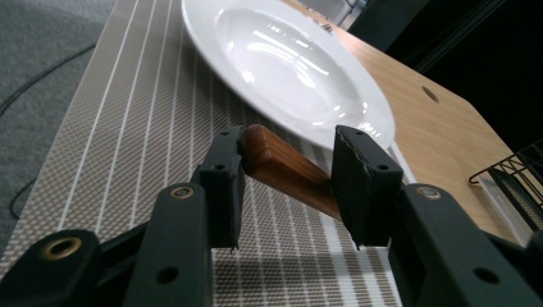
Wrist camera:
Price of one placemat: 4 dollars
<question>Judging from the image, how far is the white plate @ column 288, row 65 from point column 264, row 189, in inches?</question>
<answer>6.2</answer>
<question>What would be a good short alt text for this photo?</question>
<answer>Gripper holding a wooden piece near a plate</answer>
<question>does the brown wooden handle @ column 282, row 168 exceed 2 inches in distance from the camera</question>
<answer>Yes</answer>
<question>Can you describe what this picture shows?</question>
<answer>A black gripper holds a brown wooden piece above a striped mat, with a shiny white plate behind it on a wooden table.</answer>
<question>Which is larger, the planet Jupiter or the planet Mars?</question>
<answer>Jupiter</answer>
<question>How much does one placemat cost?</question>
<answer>One placemat costs 4 dollars.</answer>
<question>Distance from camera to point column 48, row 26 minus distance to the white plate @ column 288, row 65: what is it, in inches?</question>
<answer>27.8</answer>
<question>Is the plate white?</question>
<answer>Yes, the plate is white.</answer>
